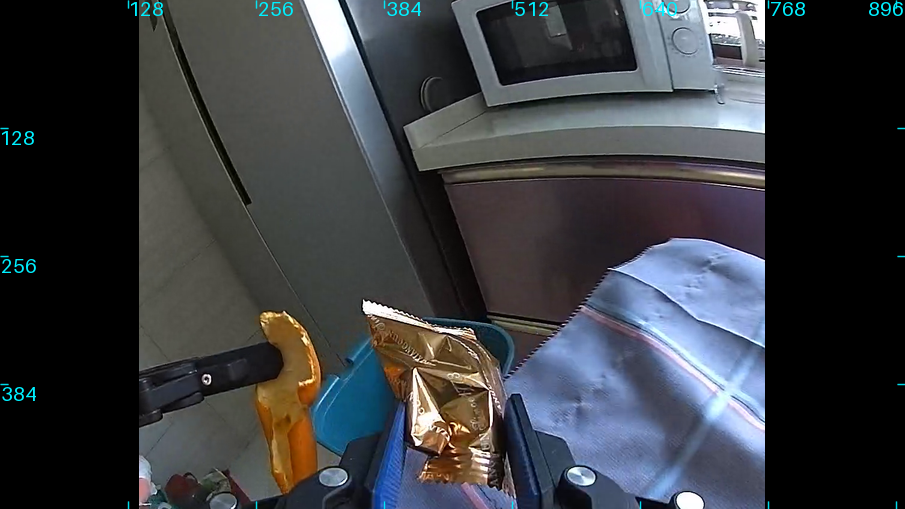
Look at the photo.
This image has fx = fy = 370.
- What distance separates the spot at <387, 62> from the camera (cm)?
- Around 56.6 cm
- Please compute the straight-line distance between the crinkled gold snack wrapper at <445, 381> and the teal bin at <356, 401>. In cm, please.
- Around 32.4 cm
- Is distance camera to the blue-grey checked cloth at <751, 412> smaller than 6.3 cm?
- No
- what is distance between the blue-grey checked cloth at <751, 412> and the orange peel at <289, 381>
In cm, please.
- Around 25.0 cm
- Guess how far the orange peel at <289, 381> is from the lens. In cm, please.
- Around 16.1 cm
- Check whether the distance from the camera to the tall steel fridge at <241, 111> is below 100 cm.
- Yes
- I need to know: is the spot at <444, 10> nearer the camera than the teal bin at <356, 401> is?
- No
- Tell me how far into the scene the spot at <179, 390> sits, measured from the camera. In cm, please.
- Around 12.1 cm
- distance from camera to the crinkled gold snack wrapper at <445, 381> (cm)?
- Around 11.2 cm
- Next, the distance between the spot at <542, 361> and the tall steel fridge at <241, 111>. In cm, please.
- Around 74.7 cm
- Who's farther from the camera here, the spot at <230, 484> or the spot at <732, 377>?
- The spot at <230, 484>
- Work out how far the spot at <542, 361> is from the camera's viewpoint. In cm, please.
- Around 23.8 cm
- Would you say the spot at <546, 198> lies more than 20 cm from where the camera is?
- Yes
